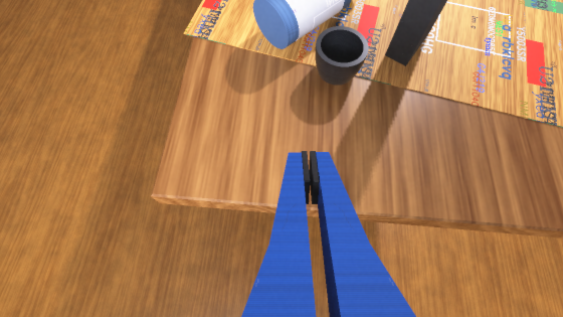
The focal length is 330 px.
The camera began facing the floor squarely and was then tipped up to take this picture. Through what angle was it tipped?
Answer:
22 degrees
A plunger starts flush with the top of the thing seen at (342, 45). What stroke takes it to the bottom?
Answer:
36 mm
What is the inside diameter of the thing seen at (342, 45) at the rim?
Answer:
42 mm
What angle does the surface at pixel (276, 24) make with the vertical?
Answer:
0 degrees
